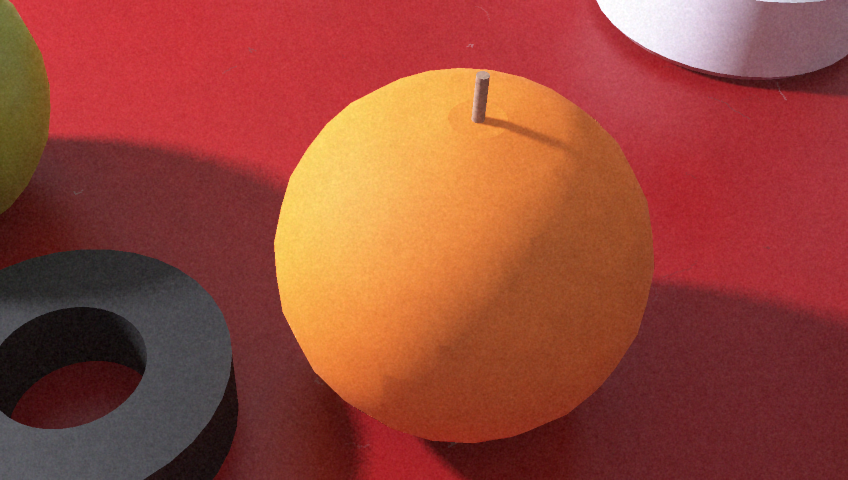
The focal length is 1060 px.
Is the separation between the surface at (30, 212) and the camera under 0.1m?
Nope.
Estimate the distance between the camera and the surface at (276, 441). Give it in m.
0.233m.
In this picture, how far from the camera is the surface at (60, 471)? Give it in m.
0.204m.
